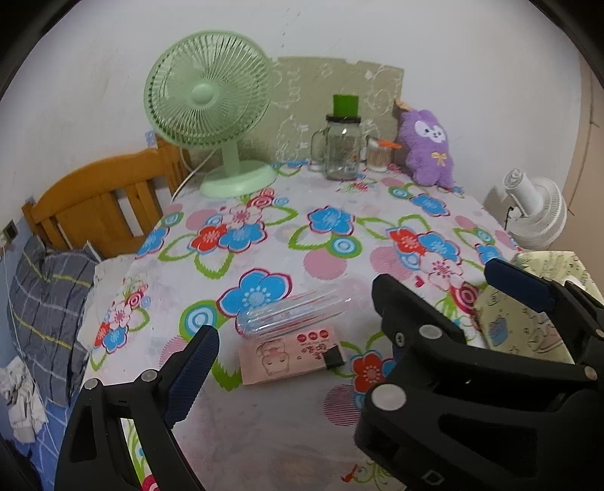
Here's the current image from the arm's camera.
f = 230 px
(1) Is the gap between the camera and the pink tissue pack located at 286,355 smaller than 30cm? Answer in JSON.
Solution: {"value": true}
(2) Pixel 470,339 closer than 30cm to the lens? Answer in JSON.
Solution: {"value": true}
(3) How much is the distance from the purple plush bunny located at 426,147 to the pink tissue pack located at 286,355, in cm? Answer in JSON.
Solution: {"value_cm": 51.9}
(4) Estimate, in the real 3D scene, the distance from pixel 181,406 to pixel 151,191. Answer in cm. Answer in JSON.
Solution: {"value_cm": 67.4}
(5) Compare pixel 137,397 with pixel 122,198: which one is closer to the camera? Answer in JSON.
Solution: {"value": "pixel 137,397"}
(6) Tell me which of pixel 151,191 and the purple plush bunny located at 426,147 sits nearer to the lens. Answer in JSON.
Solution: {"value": "purple plush bunny located at 426,147"}
